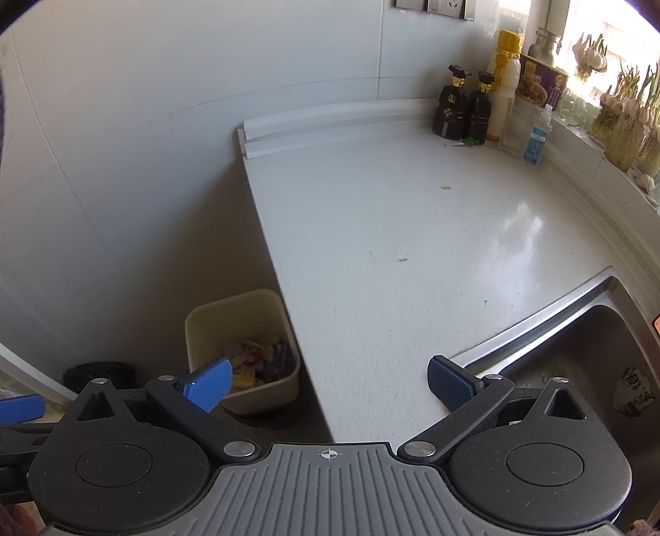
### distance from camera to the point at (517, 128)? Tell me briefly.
Along the camera's viewing axis, the point at (517, 128) is 51 cm out.

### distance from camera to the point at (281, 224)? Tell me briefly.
Along the camera's viewing axis, the point at (281, 224) is 38 cm out.

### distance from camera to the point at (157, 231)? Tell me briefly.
Along the camera's viewing axis, the point at (157, 231) is 54 cm out.

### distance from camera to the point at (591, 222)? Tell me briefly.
Along the camera's viewing axis, the point at (591, 222) is 42 cm out.

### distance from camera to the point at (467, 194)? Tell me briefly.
Along the camera's viewing axis, the point at (467, 194) is 44 cm out.

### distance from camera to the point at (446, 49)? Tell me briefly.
Along the camera's viewing axis, the point at (446, 49) is 42 cm out.

